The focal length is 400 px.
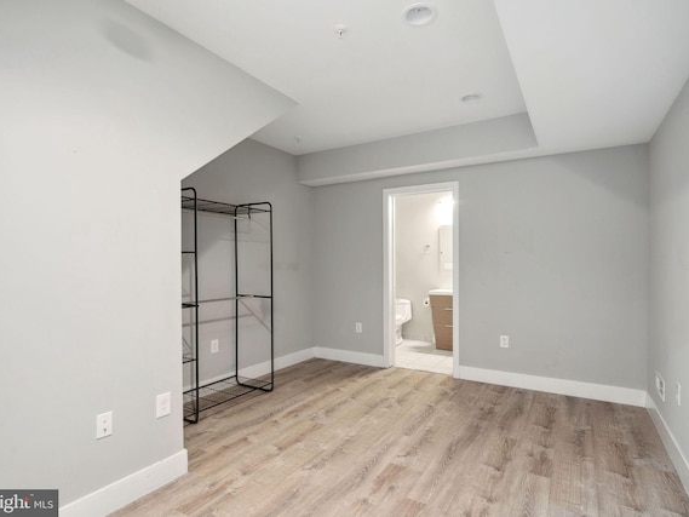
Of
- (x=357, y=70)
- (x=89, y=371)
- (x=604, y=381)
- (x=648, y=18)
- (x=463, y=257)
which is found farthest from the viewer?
(x=463, y=257)

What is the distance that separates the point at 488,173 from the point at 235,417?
306 cm

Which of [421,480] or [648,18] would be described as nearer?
[648,18]

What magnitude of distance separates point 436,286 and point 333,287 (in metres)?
1.80

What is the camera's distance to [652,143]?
9.62ft

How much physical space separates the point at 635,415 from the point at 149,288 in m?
3.46

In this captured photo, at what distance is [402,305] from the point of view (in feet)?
18.9

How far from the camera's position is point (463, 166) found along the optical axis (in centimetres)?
384

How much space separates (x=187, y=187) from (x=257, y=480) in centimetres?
230

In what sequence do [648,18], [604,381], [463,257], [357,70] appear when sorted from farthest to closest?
1. [463,257]
2. [604,381]
3. [357,70]
4. [648,18]

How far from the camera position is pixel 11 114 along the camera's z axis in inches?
63.6

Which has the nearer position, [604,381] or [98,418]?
[98,418]

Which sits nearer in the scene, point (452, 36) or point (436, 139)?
point (452, 36)

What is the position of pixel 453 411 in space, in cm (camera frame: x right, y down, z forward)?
(86, 120, 309)

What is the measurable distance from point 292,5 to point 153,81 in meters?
0.81

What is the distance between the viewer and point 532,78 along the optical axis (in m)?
2.03

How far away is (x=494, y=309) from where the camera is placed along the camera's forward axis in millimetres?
3729

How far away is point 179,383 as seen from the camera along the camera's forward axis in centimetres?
224

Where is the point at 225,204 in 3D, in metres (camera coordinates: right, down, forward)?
(-1.00, -0.46, 3.43)

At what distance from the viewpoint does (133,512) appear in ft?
6.27

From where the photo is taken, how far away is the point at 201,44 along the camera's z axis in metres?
2.29

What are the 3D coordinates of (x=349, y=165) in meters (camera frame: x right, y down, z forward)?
(0.06, -0.98, 4.19)

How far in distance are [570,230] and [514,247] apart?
0.49 meters
